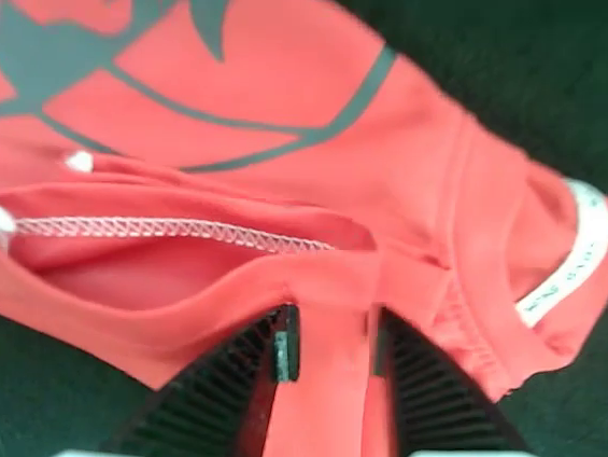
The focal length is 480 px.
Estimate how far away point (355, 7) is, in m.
0.127
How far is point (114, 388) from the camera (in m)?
0.173
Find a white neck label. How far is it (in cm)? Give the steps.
Pixel: (571, 261)
Edges: (549, 310), (595, 188)
Apparent span = √((595 - 549)² + (310 - 188)²) = 130 px
True span ≈ 3.6 cm
Distance from the camera = focal length × true span / apparent span = 480 × 3.6 / 130 = 13.3 cm
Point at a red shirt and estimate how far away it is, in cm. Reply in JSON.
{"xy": [242, 88], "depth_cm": 12.9}
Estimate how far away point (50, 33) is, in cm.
12.6
